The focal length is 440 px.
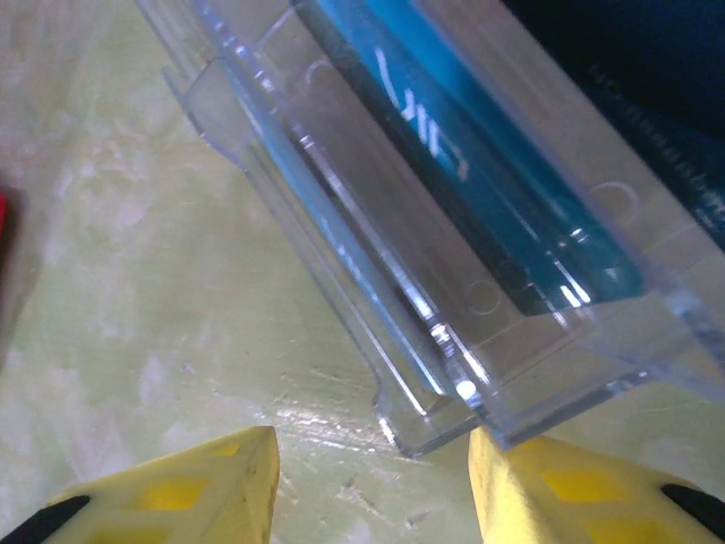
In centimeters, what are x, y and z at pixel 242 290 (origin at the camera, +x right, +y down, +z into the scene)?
(-3.9, 0.6, 13.9)

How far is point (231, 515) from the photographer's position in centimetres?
6.5

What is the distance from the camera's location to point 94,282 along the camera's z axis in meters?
0.165

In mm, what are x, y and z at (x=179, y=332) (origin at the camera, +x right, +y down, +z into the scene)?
(-63, 20, 150)

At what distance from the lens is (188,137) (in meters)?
0.146

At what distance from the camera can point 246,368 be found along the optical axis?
0.140 m

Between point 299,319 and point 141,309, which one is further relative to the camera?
point 141,309

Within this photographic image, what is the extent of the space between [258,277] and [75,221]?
0.087 m

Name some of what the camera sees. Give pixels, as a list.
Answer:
- teal card [476,147]

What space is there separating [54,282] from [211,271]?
7.9cm

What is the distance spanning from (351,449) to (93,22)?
0.177 metres

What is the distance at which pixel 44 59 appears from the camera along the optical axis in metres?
0.172

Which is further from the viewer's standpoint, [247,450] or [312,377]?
[312,377]

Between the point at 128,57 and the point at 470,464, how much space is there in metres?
0.172

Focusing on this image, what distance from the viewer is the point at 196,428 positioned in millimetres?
148

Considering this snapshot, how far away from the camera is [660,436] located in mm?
98

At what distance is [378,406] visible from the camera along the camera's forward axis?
0.123 m

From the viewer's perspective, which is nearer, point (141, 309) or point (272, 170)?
point (272, 170)
